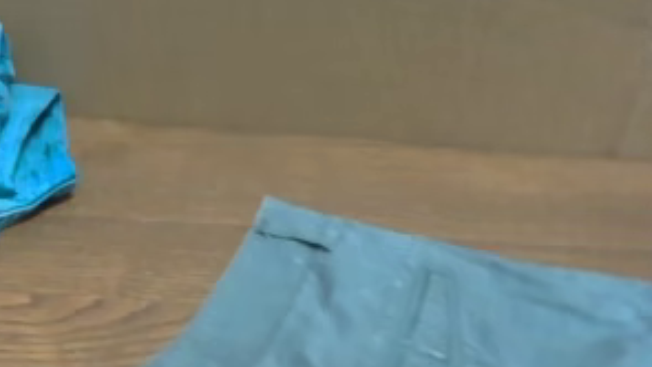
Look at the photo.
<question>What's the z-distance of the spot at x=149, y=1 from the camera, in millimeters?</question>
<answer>557 millimeters</answer>
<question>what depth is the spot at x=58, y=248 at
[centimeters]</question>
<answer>41.7 centimeters</answer>
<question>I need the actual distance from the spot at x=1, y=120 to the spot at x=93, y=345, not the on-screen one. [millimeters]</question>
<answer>205 millimeters</answer>
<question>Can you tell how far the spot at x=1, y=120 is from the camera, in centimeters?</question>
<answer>46.9 centimeters</answer>
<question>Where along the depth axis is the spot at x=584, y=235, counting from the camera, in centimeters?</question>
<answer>54.2 centimeters</answer>
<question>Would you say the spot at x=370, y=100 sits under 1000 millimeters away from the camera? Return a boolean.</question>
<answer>true</answer>
